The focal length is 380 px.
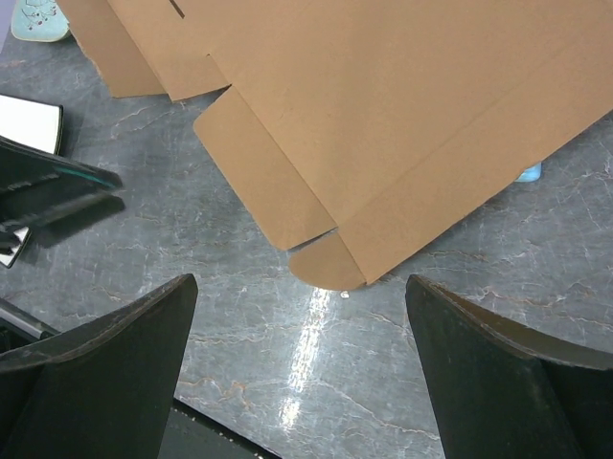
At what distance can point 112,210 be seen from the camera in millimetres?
362

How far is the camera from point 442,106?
303mm

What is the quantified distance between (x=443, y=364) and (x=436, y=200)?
0.683 ft

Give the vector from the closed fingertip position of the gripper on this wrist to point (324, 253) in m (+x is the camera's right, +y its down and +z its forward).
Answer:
(0.019, 0.000, 0.180)

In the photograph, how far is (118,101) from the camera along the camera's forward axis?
459mm

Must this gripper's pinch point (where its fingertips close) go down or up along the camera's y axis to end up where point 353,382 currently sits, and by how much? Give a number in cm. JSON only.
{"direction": "down", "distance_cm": 10.3}

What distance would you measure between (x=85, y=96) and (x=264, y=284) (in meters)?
0.365

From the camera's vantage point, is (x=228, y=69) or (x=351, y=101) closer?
(x=351, y=101)

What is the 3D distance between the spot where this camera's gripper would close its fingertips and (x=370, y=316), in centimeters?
17.4

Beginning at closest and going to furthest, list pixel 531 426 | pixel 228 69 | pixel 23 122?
pixel 531 426
pixel 228 69
pixel 23 122

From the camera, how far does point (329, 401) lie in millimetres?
309

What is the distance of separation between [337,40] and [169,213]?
0.243m

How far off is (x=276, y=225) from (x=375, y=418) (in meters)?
0.181

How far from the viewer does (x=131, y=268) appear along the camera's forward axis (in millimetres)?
410

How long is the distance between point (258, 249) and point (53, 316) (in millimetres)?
287

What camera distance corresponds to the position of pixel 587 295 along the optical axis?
0.255m

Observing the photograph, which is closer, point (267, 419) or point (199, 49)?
point (267, 419)

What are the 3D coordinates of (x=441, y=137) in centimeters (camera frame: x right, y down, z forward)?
(11.1, -7.6, 30.3)

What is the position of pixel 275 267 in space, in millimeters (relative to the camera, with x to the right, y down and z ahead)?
(-27, 34, 346)

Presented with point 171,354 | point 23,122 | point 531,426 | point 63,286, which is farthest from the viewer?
point 23,122

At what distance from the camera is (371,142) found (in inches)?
12.87

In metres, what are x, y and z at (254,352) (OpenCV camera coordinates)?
(-0.046, 0.111, 0.340)

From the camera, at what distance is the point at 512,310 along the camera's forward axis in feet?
0.886

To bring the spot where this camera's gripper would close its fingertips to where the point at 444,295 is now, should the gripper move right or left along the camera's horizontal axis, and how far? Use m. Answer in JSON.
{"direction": "right", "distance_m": 0.045}

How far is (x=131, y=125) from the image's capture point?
0.444 meters

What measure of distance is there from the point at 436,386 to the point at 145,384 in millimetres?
86

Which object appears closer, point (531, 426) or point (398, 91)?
point (531, 426)
